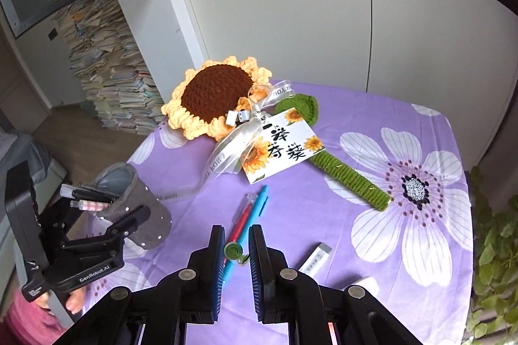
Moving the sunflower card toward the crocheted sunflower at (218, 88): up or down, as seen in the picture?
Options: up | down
up
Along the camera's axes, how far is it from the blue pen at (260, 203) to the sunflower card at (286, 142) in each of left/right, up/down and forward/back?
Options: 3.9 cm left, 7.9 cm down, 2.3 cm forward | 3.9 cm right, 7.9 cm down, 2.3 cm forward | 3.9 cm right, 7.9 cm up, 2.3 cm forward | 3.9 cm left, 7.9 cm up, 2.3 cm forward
3.9 cm right, 7.9 cm up, 2.3 cm forward
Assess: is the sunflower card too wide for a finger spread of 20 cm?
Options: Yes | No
No
